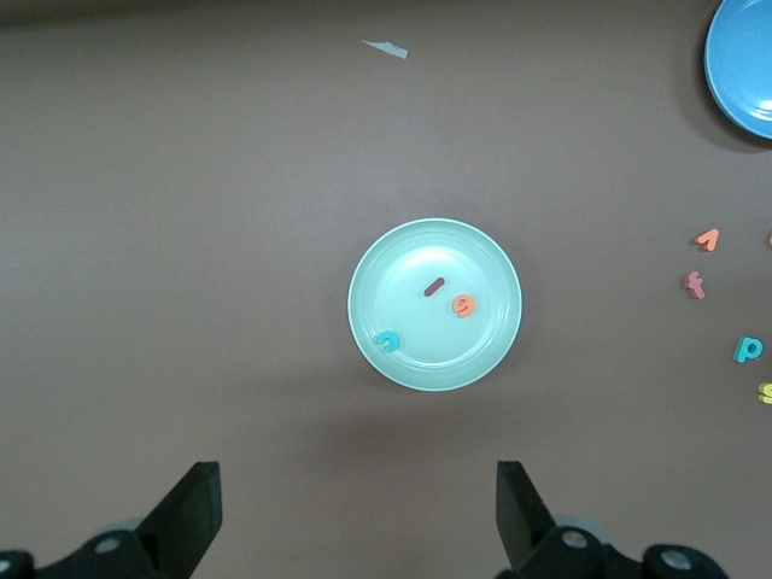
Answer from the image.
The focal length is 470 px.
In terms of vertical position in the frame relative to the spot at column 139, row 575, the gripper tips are further up.
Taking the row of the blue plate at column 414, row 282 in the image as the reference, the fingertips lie below it.
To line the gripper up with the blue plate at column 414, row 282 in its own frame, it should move 3.8 cm right and 4.2 cm up.
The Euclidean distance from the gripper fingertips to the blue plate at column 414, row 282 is 39.3 cm.
